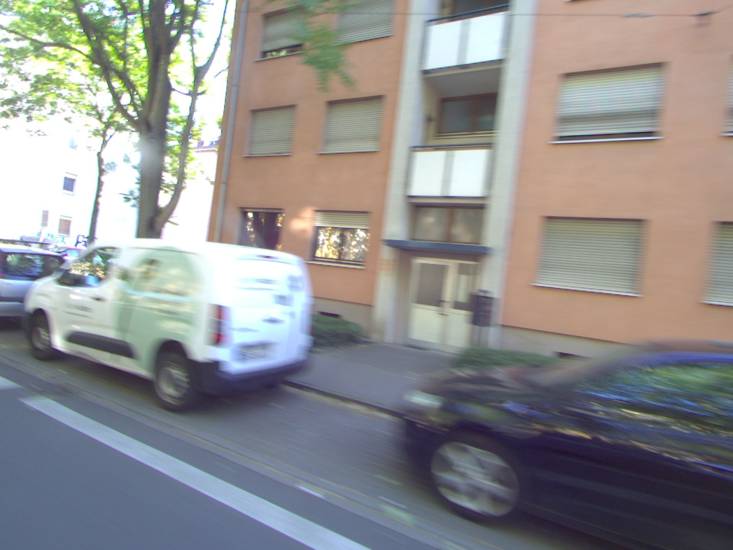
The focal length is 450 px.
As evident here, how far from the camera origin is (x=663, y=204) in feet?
28.6

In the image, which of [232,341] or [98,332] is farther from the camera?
[98,332]

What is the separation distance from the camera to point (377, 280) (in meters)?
11.4

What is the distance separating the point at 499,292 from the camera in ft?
32.0

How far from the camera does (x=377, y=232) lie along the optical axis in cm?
1142

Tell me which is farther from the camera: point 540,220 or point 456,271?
point 456,271

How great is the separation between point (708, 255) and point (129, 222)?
35.1 m

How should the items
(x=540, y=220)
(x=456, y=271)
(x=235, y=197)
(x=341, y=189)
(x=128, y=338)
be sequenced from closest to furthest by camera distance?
1. (x=128, y=338)
2. (x=540, y=220)
3. (x=456, y=271)
4. (x=341, y=189)
5. (x=235, y=197)

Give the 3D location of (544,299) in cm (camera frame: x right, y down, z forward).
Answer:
(364, 50, 954)

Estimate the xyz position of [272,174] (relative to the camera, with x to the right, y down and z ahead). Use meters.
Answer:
(-2.76, -2.81, 13.15)

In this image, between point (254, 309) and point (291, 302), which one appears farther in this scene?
point (291, 302)

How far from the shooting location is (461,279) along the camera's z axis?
10.7 m

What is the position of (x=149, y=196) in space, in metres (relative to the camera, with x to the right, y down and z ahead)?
(-5.88, -2.04, 11.97)

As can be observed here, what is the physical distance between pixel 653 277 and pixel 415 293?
15.8ft

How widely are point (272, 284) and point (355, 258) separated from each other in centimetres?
711

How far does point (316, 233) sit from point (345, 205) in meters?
1.30

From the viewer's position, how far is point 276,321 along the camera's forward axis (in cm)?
504

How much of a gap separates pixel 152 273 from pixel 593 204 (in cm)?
821

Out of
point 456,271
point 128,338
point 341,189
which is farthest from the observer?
point 341,189

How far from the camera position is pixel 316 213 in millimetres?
12533

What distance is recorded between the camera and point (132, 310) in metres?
5.00

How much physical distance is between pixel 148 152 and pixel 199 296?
355 inches

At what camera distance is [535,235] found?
9681mm
